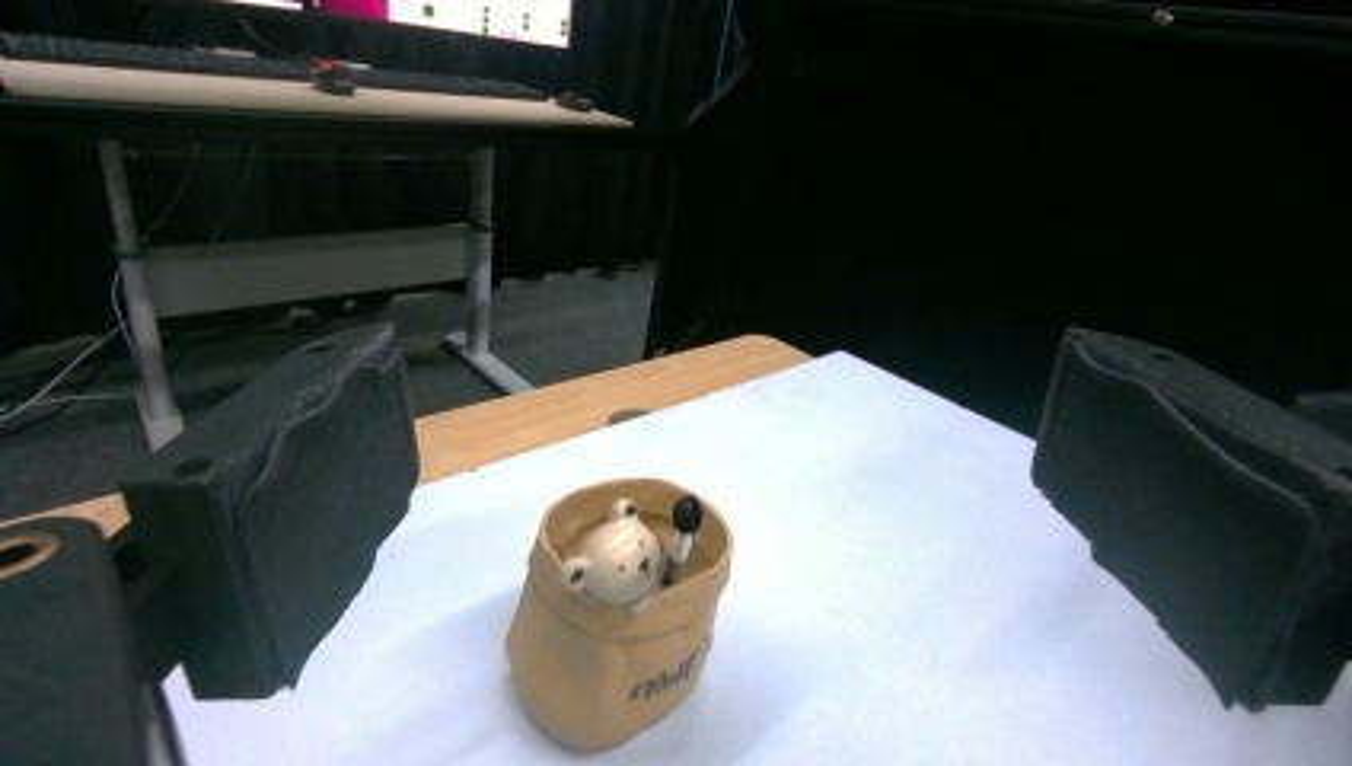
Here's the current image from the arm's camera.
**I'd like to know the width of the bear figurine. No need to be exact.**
3 cm

